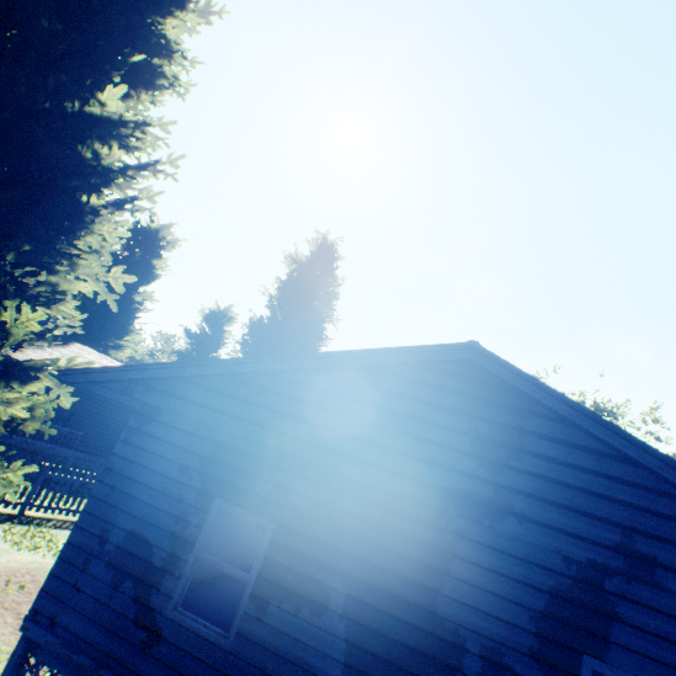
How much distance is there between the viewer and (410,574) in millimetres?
5024

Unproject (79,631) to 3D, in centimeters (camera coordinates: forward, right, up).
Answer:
(554, -365, -416)

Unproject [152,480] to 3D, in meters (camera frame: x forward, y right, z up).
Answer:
(6.24, -2.94, -2.28)

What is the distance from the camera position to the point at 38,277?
27.7 feet

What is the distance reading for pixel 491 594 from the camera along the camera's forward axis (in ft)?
15.6

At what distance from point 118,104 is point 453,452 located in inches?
365

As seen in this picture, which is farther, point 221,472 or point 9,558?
point 9,558

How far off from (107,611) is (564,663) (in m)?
5.97

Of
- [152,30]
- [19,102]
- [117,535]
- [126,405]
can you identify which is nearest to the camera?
[117,535]

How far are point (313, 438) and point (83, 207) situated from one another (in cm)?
655

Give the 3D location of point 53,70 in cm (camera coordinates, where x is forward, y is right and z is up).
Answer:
(729, -514, 482)

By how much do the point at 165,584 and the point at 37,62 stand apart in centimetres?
890

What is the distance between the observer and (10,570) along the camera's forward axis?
9044 millimetres

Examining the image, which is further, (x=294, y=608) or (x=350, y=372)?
(x=350, y=372)

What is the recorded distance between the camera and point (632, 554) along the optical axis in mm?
4653

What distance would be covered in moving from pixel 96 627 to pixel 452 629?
4887mm

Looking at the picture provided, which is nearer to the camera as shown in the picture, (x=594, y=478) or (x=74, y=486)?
(x=594, y=478)

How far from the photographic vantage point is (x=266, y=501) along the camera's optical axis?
5.76 meters

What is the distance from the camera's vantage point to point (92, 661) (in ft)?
17.5

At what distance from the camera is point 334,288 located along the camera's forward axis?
36.5m

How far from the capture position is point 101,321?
33.2 meters

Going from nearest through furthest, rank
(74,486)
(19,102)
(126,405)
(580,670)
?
(580,670), (19,102), (74,486), (126,405)

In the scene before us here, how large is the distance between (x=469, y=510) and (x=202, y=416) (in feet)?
14.2
